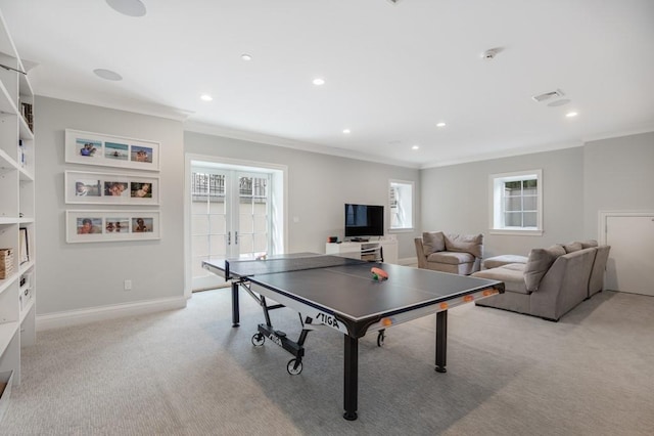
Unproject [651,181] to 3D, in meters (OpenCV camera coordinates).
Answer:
(4.86, -0.54, 4.73)

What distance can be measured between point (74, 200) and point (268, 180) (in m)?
2.99

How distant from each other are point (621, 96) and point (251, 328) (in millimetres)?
4923

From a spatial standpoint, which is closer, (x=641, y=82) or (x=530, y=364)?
(x=530, y=364)

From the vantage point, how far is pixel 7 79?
217 centimetres

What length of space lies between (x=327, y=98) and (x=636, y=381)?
372 centimetres

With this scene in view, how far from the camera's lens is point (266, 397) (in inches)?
83.4

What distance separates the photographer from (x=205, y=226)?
5.22 meters

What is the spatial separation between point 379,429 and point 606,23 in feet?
10.2

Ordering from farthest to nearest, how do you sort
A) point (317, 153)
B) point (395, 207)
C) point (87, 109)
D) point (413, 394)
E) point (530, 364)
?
point (395, 207) → point (317, 153) → point (87, 109) → point (530, 364) → point (413, 394)

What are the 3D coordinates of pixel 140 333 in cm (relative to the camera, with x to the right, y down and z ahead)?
(-194, 120, 329)

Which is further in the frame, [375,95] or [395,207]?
[395,207]

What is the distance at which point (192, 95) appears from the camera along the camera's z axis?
363 centimetres

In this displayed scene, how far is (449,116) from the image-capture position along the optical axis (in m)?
4.35

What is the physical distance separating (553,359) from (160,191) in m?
4.52

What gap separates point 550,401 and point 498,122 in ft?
12.4

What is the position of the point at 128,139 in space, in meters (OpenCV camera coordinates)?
(-2.40, -0.94, 3.81)

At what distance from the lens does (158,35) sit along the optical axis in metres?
2.42

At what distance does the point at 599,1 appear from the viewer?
2021 mm

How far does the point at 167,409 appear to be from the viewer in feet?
6.56

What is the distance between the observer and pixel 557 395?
83.3 inches

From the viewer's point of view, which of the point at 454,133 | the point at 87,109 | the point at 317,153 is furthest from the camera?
the point at 317,153

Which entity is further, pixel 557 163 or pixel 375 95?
pixel 557 163
